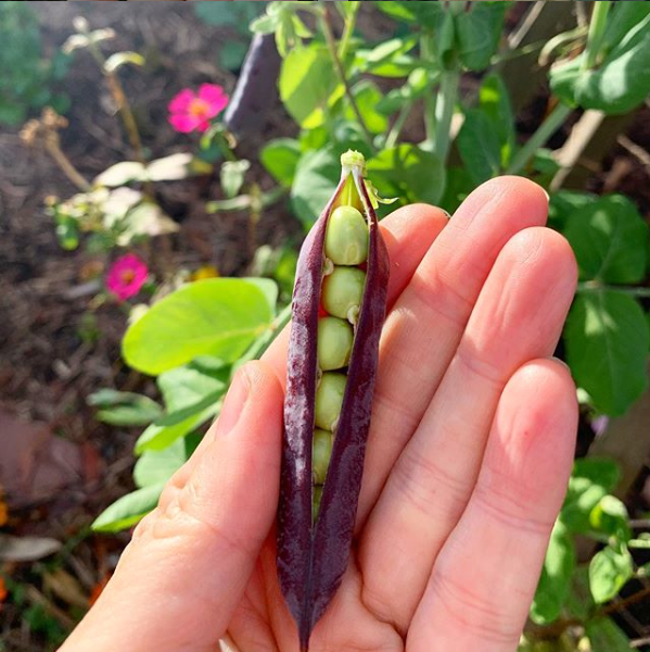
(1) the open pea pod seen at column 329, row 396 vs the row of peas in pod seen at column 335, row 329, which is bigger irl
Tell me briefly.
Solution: The open pea pod, in real size.
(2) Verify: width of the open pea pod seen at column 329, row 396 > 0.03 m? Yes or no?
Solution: No.
